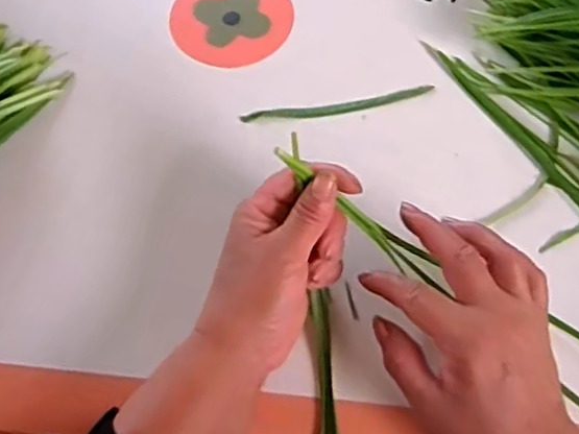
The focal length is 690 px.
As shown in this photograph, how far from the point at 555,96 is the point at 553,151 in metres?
0.040

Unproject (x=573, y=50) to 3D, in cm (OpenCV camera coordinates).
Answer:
(20.0, -11.6, 45.9)

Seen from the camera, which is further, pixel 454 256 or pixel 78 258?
pixel 78 258

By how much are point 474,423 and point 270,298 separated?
119 millimetres

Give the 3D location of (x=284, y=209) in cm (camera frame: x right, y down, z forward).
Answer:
(-0.2, -0.6, 38.9)

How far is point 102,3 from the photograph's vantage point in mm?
537

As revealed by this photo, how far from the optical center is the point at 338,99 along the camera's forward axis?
1.638 ft

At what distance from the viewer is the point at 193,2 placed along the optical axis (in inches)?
21.35

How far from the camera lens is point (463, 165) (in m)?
0.477

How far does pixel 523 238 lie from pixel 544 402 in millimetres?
116

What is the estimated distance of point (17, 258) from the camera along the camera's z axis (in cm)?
44.7

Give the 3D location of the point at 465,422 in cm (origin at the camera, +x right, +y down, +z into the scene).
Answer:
(8.9, 10.0, 35.9)

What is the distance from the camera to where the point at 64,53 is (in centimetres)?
50.5

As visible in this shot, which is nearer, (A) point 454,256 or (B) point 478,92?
(A) point 454,256

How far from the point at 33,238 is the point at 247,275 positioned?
15.8 cm

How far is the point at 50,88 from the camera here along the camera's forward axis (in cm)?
49.0

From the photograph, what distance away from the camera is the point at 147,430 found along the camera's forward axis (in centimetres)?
36.1

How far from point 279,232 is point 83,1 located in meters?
0.284

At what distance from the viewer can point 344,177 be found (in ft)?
1.235

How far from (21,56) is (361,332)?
0.969ft
